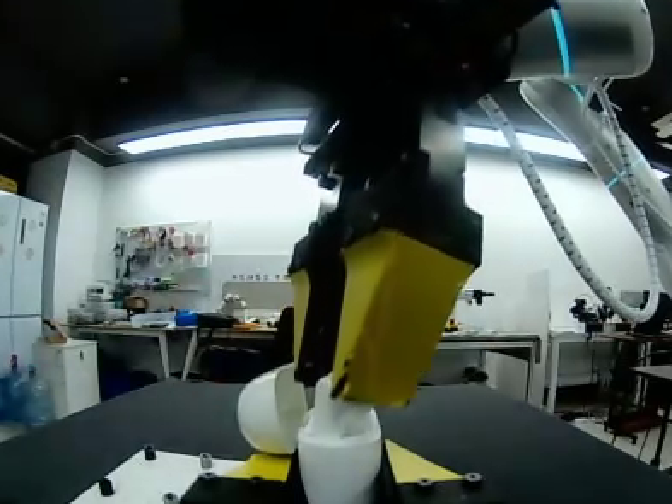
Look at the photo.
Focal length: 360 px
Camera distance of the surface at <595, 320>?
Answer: It's about 230 cm away.
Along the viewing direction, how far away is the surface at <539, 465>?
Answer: Around 26 cm.
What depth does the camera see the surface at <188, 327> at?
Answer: Roughly 256 cm.
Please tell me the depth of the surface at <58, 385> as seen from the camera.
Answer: 189 cm.
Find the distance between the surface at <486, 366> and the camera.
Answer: It's about 295 cm away.
